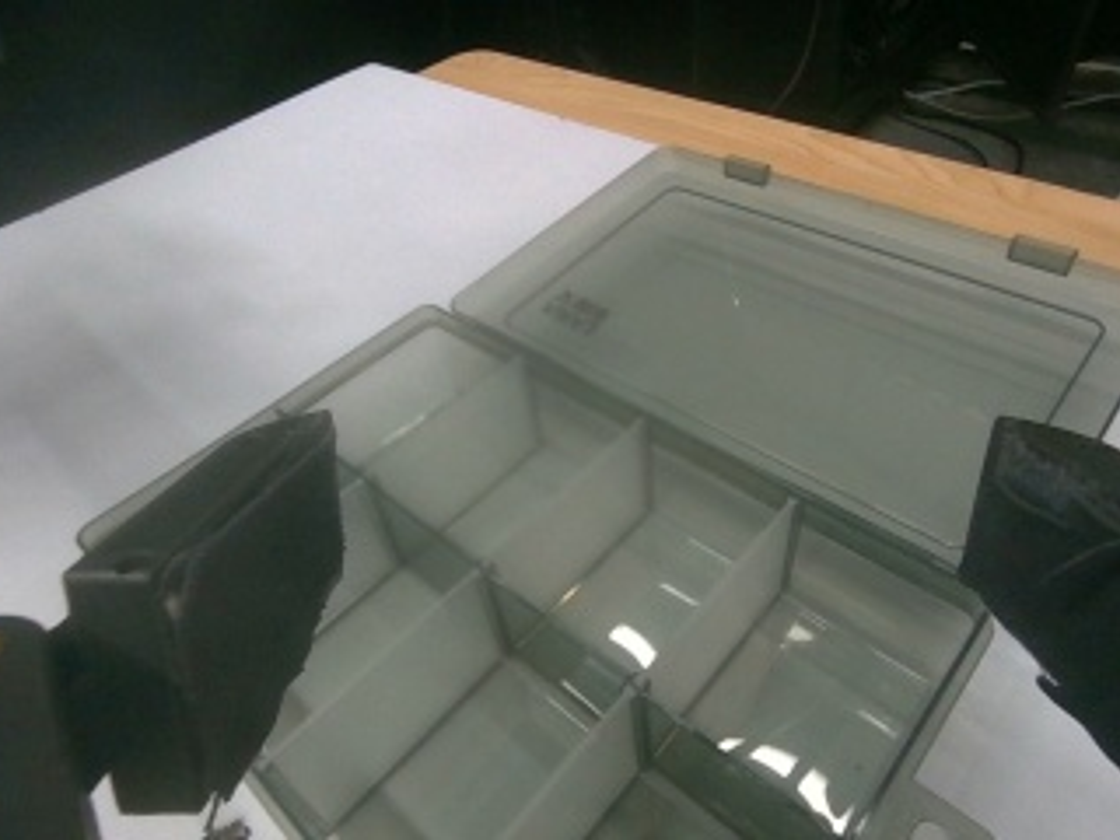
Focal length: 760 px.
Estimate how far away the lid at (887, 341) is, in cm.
29.5
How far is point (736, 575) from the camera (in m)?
0.178
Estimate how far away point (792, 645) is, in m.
0.203
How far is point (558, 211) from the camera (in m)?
0.381
